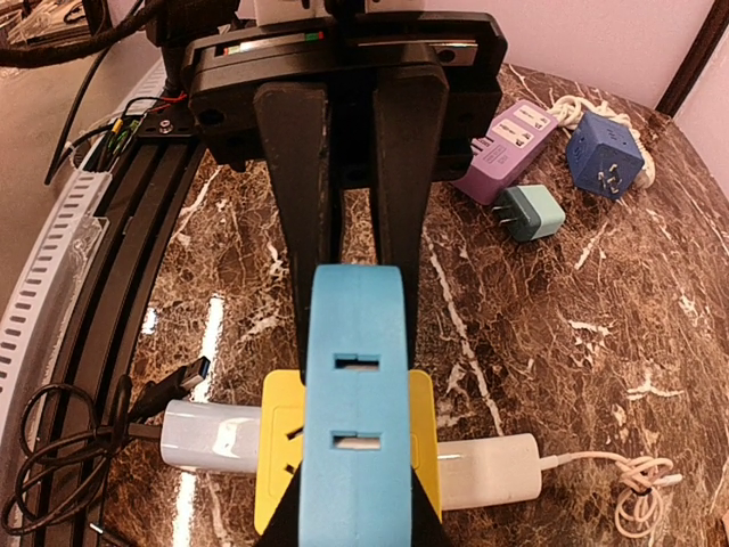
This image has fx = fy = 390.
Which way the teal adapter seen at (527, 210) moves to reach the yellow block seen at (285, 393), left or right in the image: left.
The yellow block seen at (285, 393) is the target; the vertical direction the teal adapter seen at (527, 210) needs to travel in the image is down.
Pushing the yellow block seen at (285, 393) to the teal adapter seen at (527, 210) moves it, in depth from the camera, farther
